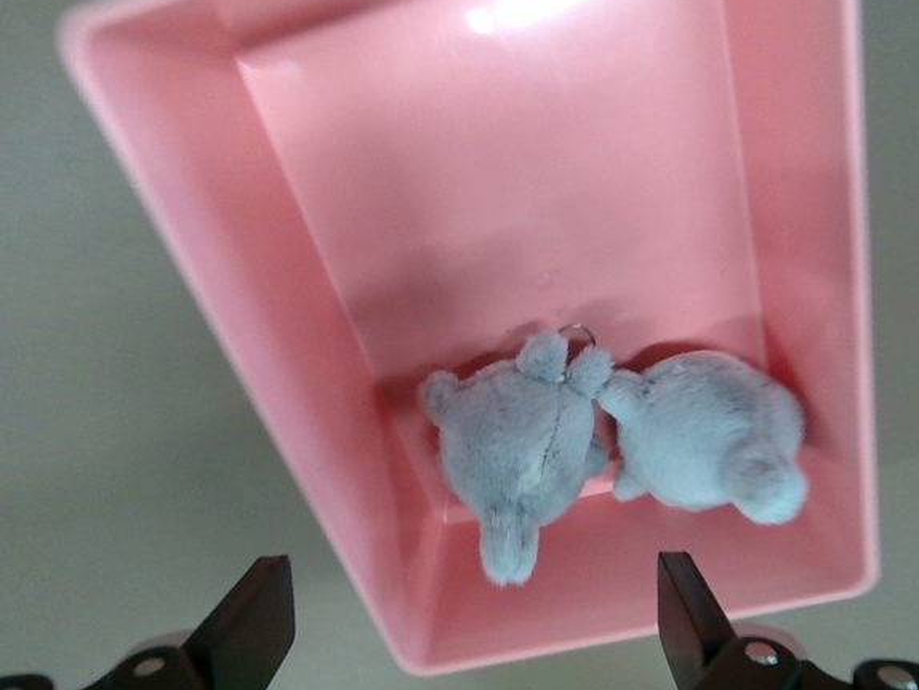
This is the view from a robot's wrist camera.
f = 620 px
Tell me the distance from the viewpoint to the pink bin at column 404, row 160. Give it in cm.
30.2 cm.

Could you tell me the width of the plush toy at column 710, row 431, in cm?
8.8 cm.

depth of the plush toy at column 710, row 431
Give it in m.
0.291 m.

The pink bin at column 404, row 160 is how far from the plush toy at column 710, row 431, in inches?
7.7 in.

